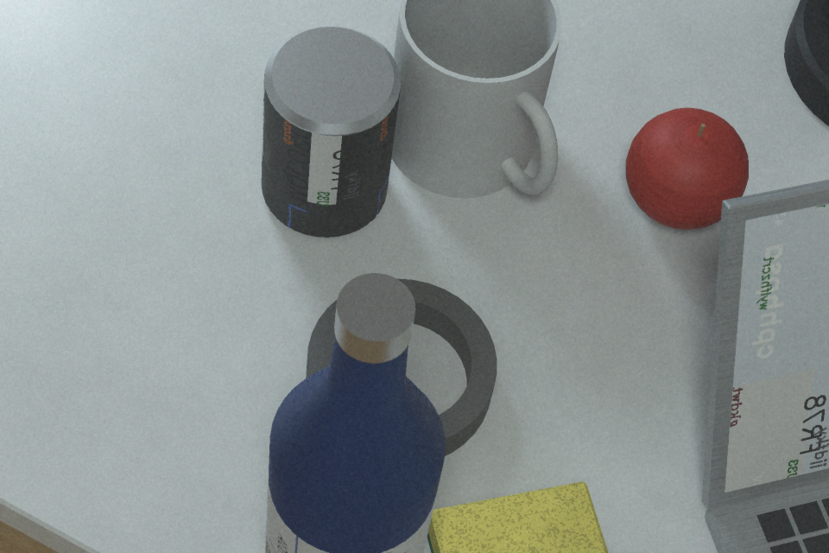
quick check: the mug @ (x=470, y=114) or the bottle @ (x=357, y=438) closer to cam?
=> The bottle
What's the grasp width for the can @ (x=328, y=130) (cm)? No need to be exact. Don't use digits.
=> Seven centimetres
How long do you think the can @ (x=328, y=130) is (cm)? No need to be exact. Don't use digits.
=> Thirteen centimetres
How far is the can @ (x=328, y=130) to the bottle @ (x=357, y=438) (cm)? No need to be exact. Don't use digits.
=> Twenty-seven centimetres
